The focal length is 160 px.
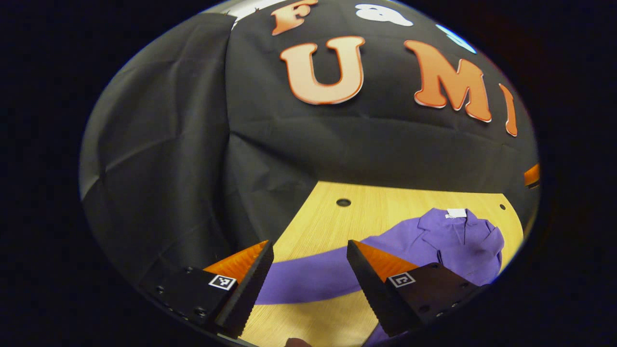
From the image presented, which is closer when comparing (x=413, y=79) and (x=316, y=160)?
(x=413, y=79)

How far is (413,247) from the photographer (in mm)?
326

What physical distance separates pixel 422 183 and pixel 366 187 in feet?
0.917

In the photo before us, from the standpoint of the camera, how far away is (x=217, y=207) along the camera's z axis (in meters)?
0.709

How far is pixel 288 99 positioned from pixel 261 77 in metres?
0.205

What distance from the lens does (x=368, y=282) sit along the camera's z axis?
0.268 feet

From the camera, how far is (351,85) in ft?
1.499

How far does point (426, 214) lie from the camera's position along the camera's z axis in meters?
0.444

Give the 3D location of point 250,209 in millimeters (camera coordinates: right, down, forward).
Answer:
(-333, 221, 822)

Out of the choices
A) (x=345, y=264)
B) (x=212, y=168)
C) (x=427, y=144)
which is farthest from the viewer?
(x=212, y=168)

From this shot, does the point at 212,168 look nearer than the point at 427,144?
No

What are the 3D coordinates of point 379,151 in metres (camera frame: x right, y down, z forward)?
(0.281, -0.110, 0.561)

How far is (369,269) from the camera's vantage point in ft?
0.288

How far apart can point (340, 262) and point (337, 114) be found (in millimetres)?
565

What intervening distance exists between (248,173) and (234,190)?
0.485ft

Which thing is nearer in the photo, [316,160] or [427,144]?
[427,144]

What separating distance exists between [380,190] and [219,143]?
2.774 feet

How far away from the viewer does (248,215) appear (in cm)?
83.0

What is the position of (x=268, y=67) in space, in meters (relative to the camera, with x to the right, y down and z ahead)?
(-0.186, -0.570, 0.528)

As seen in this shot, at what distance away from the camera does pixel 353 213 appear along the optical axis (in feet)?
1.767

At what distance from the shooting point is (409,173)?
55.7 cm

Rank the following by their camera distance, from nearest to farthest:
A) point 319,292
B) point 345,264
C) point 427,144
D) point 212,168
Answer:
point 319,292, point 345,264, point 427,144, point 212,168

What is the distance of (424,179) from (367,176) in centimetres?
27.7
